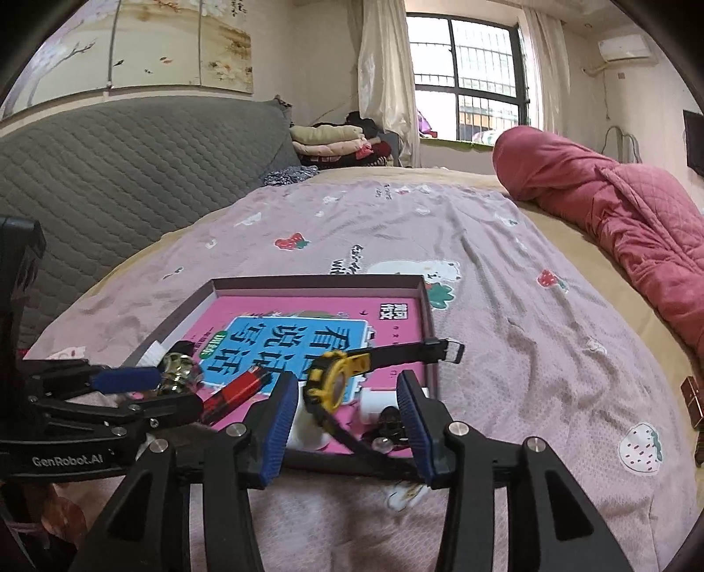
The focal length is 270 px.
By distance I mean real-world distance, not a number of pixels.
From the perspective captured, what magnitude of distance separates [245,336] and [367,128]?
2.44 m

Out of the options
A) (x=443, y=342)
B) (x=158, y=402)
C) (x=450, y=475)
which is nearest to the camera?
(x=450, y=475)

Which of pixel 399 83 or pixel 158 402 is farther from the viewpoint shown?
pixel 399 83

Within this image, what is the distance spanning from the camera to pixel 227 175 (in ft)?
3.36

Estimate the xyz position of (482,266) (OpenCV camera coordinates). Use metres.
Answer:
(0.202, -0.062, 0.373)

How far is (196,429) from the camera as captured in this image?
0.517 ft

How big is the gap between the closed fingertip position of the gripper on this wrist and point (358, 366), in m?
0.05

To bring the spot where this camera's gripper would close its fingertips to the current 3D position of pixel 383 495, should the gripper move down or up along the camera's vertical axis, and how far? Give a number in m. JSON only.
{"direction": "down", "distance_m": 0.080}

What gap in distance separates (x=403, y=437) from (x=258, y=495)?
0.356 feet

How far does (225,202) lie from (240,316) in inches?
36.94

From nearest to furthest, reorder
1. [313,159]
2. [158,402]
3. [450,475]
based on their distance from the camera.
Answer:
[450,475]
[158,402]
[313,159]

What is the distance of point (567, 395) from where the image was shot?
0.18 m

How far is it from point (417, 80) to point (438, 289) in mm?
3512

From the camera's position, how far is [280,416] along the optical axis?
0.09 metres

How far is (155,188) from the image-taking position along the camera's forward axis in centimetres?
66.8

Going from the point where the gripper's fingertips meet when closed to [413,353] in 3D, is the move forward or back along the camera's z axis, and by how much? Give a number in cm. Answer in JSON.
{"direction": "forward", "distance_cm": 5.6}

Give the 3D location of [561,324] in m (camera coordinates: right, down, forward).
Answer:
(0.261, 0.020, 0.257)

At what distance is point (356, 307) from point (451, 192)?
2.282 ft

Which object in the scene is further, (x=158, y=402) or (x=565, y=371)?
(x=565, y=371)

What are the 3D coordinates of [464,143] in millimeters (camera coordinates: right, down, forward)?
(1199, -1713, 2254)

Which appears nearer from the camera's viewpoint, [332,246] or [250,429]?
[250,429]

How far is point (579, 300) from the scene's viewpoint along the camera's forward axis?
286 millimetres

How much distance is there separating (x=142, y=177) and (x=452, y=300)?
94.0 centimetres

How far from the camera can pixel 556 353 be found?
218mm

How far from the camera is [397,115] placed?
6.897 ft

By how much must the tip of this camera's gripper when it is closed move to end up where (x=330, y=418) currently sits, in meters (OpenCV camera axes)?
(-0.011, 0.023, 0.008)

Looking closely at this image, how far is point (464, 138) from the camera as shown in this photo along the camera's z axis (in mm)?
2703
